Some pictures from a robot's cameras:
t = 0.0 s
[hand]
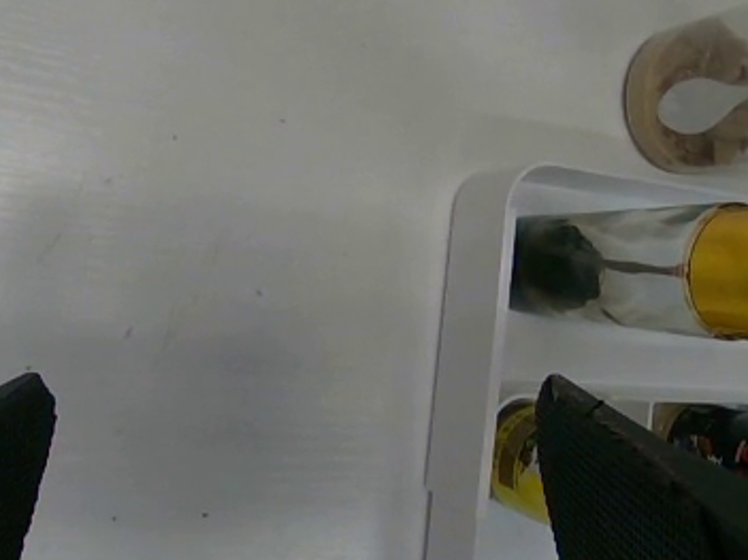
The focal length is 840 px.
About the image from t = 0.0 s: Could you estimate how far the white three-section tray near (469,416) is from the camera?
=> ~31.9 cm.
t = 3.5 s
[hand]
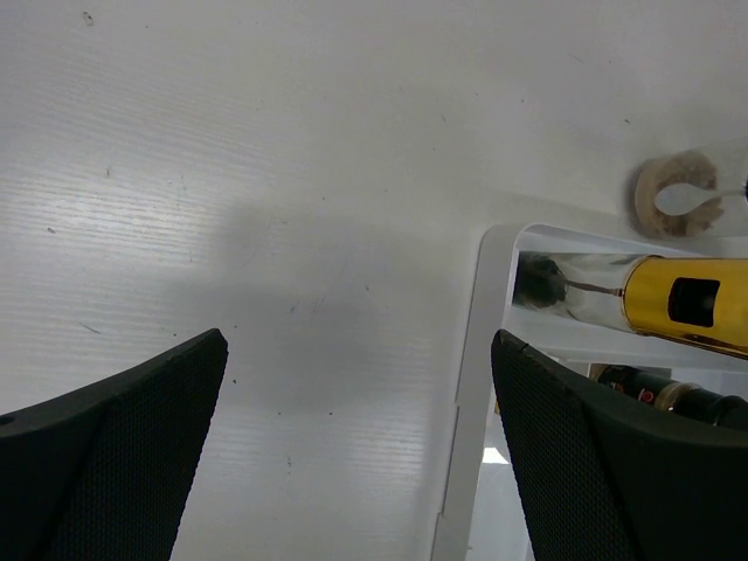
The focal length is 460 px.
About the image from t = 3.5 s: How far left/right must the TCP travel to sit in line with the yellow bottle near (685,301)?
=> 13.9 cm to the right.
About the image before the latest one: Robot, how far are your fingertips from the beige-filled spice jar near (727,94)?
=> ~25.6 cm.
